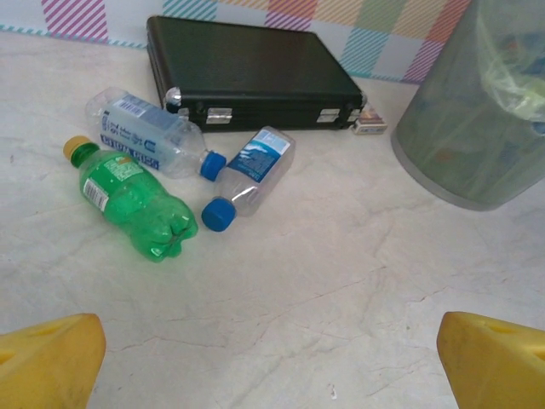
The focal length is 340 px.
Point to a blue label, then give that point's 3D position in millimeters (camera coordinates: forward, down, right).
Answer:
(153, 134), at (358, -77, -122)

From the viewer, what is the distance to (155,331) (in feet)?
0.940

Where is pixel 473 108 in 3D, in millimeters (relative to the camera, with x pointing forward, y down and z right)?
(405, -119, 251)

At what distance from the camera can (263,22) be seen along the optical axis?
0.594 meters

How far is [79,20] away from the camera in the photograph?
0.529 meters

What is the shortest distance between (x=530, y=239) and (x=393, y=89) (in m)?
0.380

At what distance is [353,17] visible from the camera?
623mm

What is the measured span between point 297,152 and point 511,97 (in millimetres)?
258

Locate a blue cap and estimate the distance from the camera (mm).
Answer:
(219, 215), 330 mm

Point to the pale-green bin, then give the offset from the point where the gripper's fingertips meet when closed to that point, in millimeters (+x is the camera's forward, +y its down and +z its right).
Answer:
[473, 120], offset (318, -140, 255)

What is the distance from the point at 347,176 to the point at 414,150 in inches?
4.63

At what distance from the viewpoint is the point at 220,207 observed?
13.16 inches

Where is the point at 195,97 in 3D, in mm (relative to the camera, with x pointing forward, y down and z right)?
(402, -130, -87)

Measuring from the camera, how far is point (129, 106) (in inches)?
14.49

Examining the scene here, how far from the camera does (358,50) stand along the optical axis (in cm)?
67.8

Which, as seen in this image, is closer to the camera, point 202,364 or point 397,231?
point 202,364

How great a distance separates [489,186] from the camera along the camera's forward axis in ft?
1.513

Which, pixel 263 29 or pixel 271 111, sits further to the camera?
pixel 263 29

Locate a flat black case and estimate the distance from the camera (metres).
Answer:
[255, 77], 0.458 metres

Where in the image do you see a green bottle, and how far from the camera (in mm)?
(132,203), 301 mm

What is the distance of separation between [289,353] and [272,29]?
51.0 centimetres

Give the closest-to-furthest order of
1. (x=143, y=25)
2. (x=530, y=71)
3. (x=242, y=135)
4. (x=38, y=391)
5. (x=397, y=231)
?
1. (x=38, y=391)
2. (x=530, y=71)
3. (x=397, y=231)
4. (x=242, y=135)
5. (x=143, y=25)
